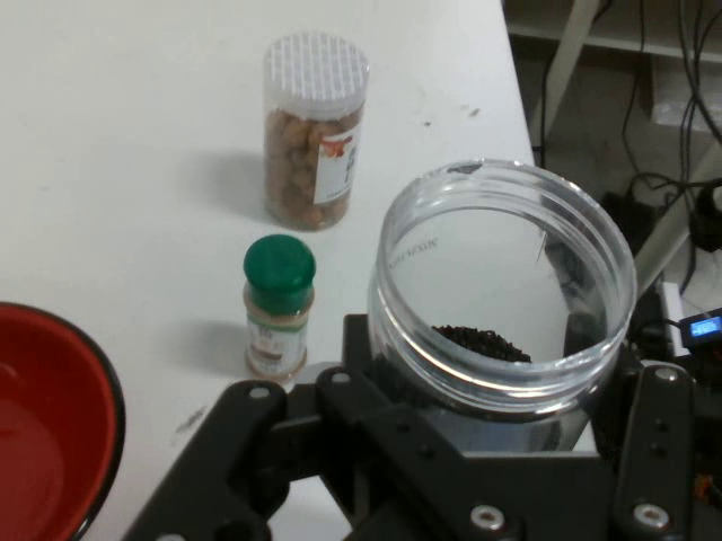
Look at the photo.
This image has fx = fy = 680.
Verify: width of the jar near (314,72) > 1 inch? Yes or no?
yes

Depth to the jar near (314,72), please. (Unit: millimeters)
about 406 millimeters

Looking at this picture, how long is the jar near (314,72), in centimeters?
about 13.1 centimeters

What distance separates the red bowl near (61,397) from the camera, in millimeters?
about 365 millimeters

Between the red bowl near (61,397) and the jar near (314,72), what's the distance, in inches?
about 9.1 inches

